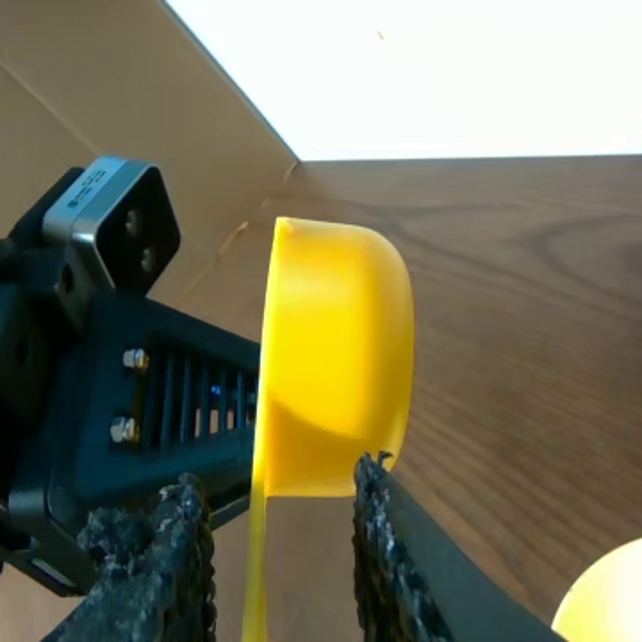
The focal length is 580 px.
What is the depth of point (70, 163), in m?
0.804
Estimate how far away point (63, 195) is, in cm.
19.0
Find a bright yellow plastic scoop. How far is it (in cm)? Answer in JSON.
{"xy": [334, 382], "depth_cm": 10.9}
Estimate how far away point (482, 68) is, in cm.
52.1
